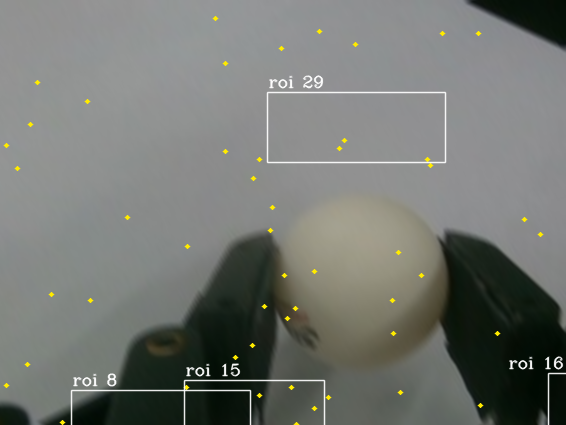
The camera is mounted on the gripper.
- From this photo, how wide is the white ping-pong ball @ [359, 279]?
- 3.3 centimeters wide.
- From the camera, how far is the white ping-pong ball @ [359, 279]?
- The camera is 7.2 centimeters from the white ping-pong ball @ [359, 279].
